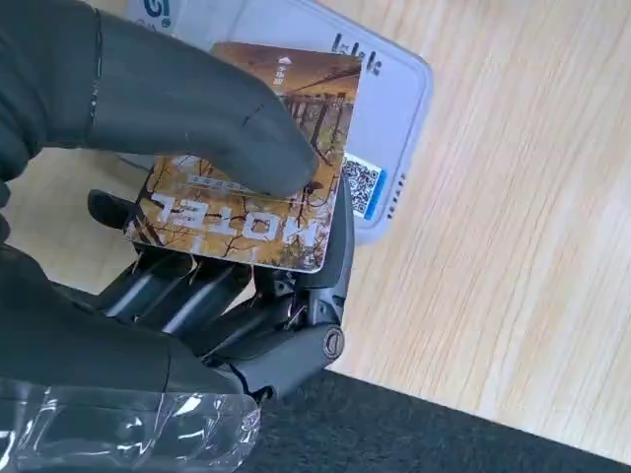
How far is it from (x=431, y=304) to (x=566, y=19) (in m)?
0.175

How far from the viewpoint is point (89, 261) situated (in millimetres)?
175

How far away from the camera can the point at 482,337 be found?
234 mm

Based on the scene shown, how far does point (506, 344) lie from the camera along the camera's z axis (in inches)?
9.44

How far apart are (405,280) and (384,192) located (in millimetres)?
58

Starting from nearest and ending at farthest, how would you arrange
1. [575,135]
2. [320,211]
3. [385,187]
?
[320,211]
[385,187]
[575,135]

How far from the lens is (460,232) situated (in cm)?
22.6

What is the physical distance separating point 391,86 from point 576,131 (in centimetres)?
13.6

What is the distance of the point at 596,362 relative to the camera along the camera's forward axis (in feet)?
0.863

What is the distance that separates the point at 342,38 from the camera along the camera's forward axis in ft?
0.559

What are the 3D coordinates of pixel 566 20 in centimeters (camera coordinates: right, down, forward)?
(13.8, -11.9, 23.7)

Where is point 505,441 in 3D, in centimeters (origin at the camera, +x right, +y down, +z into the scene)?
(50.7, 55.0, 114.0)

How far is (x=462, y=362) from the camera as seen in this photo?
0.231 metres

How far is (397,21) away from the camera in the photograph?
8.20 inches

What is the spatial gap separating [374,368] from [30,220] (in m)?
0.168

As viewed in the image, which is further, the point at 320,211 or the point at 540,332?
the point at 540,332

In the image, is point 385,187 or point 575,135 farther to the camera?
point 575,135

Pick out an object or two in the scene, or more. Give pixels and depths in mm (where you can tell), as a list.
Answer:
- sensor [380,118]: 177 mm
- card [268,225]
